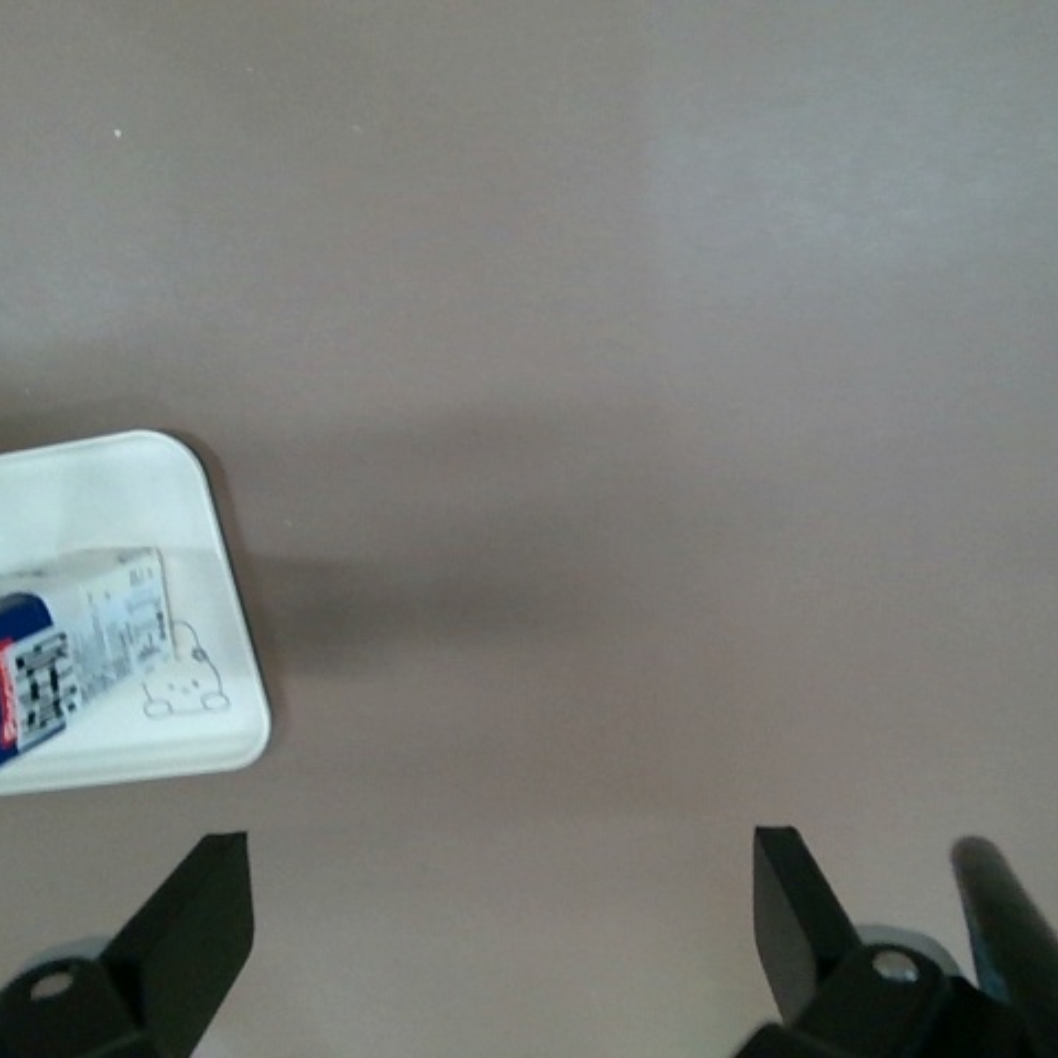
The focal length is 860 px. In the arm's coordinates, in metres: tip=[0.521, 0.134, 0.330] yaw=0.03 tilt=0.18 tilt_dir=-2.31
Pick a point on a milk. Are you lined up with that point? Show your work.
Milk: pixel (1, 686)
Spot straight below the gripper: (608, 493)
Offset right in the picture ~ -0.266 m
Offset up in the picture ~ -0.060 m
Picture right, in the arm's axes = (cos(yaw), sin(yaw)) = (cos(0.03), sin(0.03)) = (1.000, 0.030)
Picture up, in the arm's axes = (-sin(yaw), cos(yaw)) = (-0.030, 1.000)
Move = offset right * picture right + offset up * picture up = -0.266 * (1.000, 0.030) + (-0.060) * (-0.030, 1.000) = (-0.264, -0.068) m
New position = tip + move = (0.521, 0.134) + (-0.264, -0.068) = (0.257, 0.066) m
Length of the move = sqrt((-0.264)**2 + (-0.068)**2) = 0.273 m
Lined up (within 0.02 m)? 0.273 >= 0.02, so no
